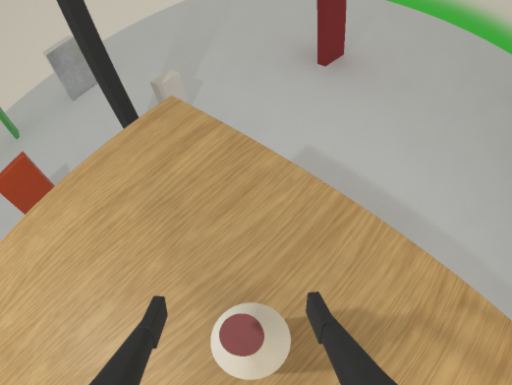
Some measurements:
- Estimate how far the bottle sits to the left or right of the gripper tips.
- Right 0.9 centimeters
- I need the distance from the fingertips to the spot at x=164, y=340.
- Around 25.7 centimeters
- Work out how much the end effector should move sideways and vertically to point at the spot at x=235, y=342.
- Left 0.1 centimeters, down 4.2 centimeters
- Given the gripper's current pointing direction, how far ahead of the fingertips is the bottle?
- Around 1.8 centimeters
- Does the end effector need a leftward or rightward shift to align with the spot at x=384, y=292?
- Right
